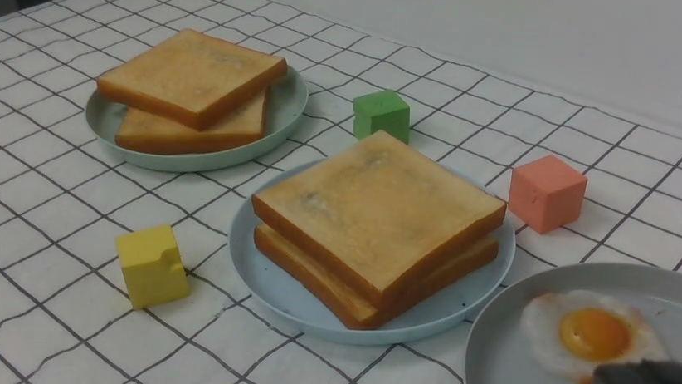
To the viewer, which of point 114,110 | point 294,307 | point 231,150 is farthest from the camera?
point 114,110

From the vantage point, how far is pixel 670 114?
0.622 m

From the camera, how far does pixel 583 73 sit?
0.658 m

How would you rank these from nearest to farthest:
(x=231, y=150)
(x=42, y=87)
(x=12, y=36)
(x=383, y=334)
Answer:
(x=383, y=334), (x=231, y=150), (x=42, y=87), (x=12, y=36)

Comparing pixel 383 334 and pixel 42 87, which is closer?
pixel 383 334

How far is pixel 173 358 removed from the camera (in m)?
0.433

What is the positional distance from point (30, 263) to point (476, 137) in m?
0.353

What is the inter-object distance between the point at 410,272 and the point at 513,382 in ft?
0.273

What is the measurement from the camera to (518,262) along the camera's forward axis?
49.6 centimetres

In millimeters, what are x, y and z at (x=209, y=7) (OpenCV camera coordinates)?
(-148, -207, 866)

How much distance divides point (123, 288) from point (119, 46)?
0.378 meters

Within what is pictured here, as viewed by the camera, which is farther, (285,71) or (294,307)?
(285,71)

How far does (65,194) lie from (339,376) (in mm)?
278

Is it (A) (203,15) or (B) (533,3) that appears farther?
(A) (203,15)

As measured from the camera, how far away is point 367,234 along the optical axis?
17.90 inches

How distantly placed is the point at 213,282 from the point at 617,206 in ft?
0.954

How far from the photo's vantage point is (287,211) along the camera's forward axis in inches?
18.52

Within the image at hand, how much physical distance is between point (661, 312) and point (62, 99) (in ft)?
1.746

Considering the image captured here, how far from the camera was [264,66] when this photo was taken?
0.657 metres

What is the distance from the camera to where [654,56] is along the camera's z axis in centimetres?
61.1

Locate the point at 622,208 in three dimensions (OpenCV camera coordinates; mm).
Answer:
(201, 12, 540)

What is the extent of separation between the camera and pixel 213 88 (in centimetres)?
62.5

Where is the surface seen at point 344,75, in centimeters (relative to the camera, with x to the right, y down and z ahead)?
(0.4, -11.0, 72.2)
